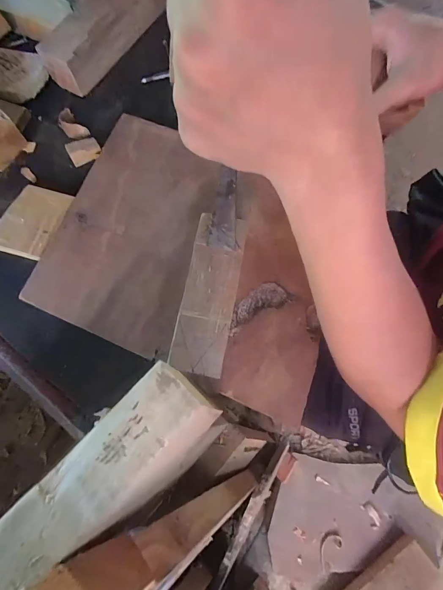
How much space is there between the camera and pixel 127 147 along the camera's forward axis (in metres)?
0.318

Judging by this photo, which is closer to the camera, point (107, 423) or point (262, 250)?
point (107, 423)

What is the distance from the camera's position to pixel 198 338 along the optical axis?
9.29 inches

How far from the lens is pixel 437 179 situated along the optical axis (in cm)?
54.3

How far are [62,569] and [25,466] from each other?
952 millimetres

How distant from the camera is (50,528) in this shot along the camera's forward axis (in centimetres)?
15.9

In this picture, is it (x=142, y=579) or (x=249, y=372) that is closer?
(x=142, y=579)

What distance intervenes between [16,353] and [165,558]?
8.16 inches

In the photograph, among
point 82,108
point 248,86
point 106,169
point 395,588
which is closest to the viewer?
point 248,86

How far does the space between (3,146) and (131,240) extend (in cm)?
15.7

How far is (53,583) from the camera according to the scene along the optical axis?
0.143 metres

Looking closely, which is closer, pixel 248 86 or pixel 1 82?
pixel 248 86

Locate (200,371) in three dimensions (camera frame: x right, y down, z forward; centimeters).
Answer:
(-1.5, 5.7, 23.1)

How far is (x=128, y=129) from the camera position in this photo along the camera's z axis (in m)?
0.322

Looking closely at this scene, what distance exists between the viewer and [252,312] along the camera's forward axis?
0.279m

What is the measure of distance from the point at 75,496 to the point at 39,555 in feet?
0.095

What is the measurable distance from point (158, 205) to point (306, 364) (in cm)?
19.8

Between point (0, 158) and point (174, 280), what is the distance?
213 millimetres

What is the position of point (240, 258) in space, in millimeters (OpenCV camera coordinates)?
(15, -30, 257)

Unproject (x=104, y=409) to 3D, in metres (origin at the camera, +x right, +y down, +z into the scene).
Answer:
(-0.102, 0.100, 0.274)

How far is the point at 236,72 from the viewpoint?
0.110 m

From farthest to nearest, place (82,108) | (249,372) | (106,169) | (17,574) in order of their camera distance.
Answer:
(82,108)
(106,169)
(249,372)
(17,574)

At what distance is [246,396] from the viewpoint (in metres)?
0.257
